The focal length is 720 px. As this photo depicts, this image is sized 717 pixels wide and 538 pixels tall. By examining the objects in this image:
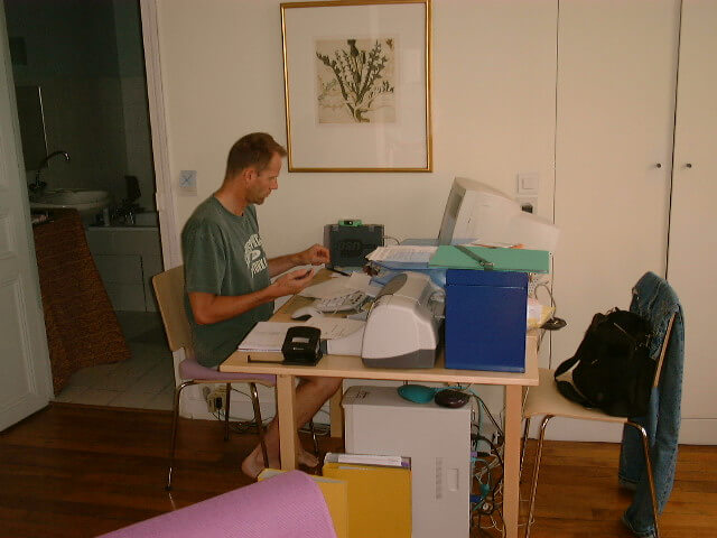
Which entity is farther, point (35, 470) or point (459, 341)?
point (35, 470)

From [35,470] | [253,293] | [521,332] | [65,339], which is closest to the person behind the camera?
[521,332]

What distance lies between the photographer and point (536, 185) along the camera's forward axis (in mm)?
3123

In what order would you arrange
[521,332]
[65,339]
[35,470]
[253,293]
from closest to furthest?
[521,332]
[253,293]
[35,470]
[65,339]

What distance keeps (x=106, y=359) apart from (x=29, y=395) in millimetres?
680

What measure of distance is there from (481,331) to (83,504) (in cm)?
180

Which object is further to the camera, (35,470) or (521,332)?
(35,470)

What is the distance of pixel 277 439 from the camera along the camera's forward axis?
2859 millimetres

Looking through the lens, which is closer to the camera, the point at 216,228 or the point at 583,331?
the point at 216,228

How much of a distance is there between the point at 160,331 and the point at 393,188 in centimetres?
242

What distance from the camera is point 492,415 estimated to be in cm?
334

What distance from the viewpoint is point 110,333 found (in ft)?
14.2

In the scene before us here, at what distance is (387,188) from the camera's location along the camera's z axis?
3258 mm

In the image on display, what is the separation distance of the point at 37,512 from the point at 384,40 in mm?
2402

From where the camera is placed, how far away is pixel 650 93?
9.80 feet

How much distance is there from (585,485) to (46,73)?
435cm

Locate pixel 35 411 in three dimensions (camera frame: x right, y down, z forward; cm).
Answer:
(-167, 74, 371)

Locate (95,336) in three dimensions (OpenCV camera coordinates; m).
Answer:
(-1.57, 0.41, 4.29)

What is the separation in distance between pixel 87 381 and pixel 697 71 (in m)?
3.49

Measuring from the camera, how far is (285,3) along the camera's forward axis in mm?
3146

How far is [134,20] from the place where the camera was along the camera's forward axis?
5.04 metres

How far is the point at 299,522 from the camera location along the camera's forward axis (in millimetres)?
1129

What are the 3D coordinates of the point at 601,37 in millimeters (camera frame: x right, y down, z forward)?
(1007, -960, 2975)
